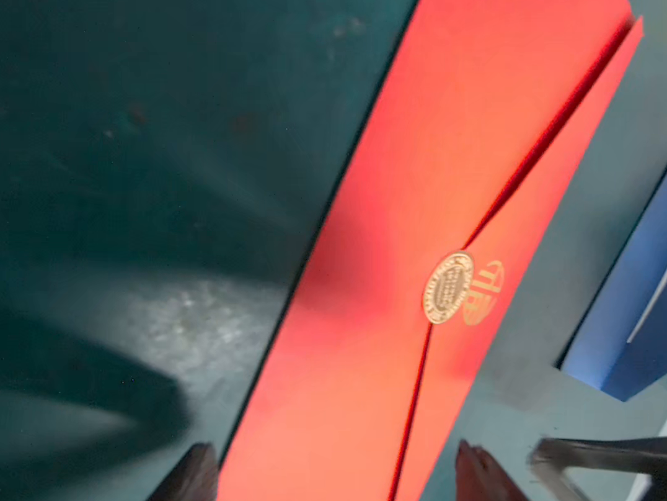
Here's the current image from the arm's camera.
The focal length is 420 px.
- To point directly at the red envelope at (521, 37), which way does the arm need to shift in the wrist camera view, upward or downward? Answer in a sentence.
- The gripper, to aim squarely at the red envelope at (521, 37), must move in the image up.
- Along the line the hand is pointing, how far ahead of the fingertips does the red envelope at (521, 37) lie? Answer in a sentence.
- The axial distance from the jaws to the red envelope at (521, 37) is 7.1 cm.
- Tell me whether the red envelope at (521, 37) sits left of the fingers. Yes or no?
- no
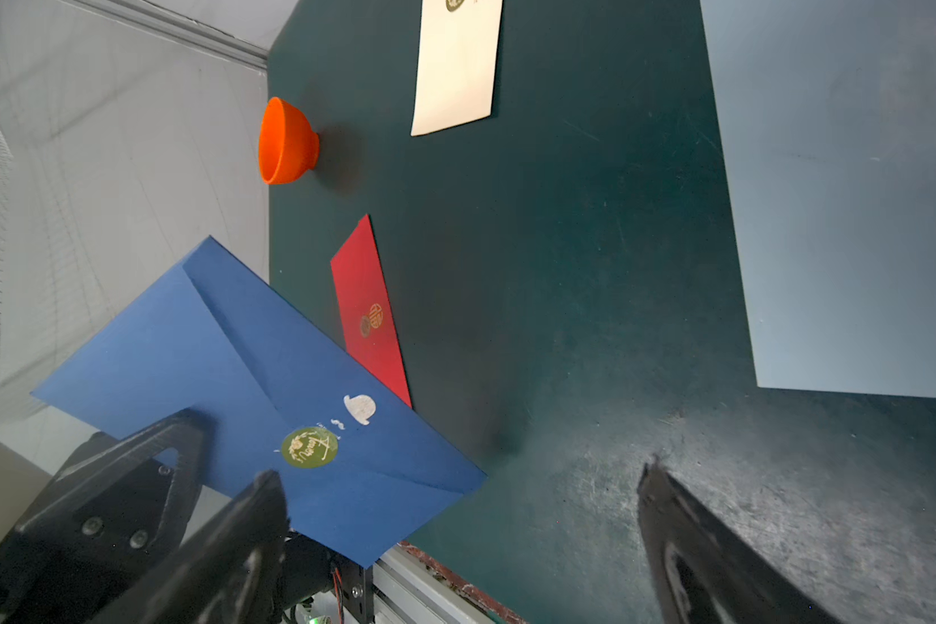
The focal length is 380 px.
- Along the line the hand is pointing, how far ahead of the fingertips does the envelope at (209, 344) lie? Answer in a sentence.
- The axial distance from the jaws to the envelope at (209, 344) is 8.4 cm.
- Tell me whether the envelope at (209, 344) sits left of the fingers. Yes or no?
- yes
